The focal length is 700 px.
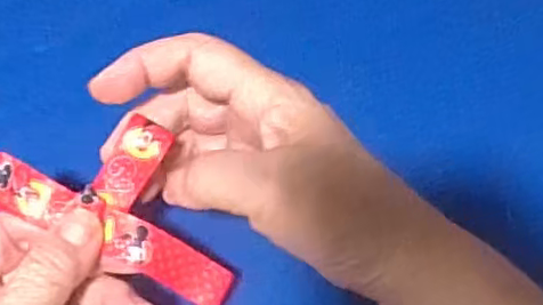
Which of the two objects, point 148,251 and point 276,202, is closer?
point 276,202

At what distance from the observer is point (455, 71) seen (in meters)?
0.543

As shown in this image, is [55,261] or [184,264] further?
[184,264]

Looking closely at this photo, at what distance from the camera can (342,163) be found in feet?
0.883

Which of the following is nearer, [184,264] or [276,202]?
[276,202]

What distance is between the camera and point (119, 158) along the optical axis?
0.300m

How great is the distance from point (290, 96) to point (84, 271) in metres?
0.113

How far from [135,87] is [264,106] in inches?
2.27

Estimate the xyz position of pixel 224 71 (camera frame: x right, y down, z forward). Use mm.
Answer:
(-20, -34, 297)

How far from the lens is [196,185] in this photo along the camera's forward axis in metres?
0.284

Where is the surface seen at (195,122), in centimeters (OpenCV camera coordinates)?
(-3.6, -1.4, 33.0)

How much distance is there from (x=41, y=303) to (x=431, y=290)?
15.4cm

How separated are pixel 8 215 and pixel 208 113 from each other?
99 mm

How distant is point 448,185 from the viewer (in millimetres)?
550

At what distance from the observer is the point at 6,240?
0.992 ft

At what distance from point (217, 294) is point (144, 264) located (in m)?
0.039

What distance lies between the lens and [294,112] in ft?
0.930

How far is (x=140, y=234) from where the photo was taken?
0.988ft

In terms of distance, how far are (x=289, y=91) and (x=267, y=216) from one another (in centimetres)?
5.6

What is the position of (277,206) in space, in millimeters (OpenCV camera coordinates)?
(2, 20, 261)

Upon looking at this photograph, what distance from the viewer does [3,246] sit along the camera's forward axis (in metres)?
0.301
